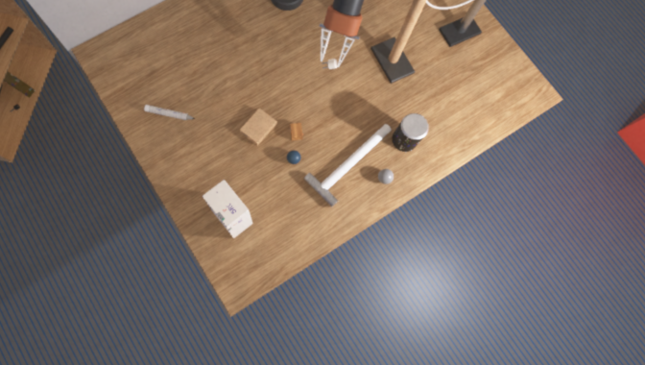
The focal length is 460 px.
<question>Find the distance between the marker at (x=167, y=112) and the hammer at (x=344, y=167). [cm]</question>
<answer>52</answer>
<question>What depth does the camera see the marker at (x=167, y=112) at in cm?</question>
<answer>129</answer>
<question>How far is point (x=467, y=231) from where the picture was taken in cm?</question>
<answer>198</answer>
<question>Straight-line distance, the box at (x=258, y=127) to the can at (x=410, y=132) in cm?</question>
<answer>41</answer>
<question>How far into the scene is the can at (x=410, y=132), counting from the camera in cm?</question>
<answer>124</answer>
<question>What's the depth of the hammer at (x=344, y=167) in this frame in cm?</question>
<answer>129</answer>
